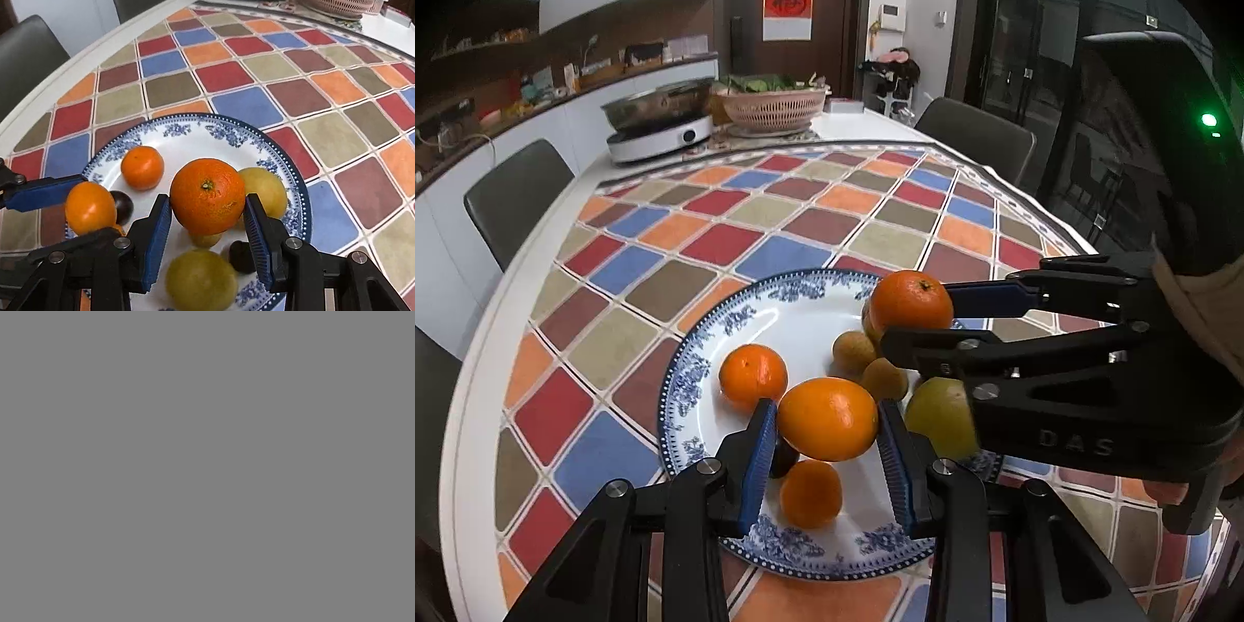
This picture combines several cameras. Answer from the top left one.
(1) Not the length, the width: how wide is the tangerine located at (208,197)?
Solution: The real-world width of the tangerine located at (208,197) is close to 4.1 centimeters.
